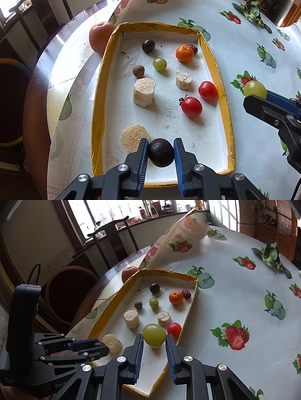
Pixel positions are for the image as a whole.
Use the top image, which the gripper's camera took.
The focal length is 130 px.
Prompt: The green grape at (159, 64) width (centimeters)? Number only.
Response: 2.8

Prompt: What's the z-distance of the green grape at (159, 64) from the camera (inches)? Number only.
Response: 9.2

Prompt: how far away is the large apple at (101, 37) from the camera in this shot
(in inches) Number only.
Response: 8.8

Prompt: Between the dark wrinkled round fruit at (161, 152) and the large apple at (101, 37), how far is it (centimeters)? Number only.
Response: 24.6

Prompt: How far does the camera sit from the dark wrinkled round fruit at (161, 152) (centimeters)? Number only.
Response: 11.0

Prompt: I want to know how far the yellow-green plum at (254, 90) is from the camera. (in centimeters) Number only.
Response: 10.1

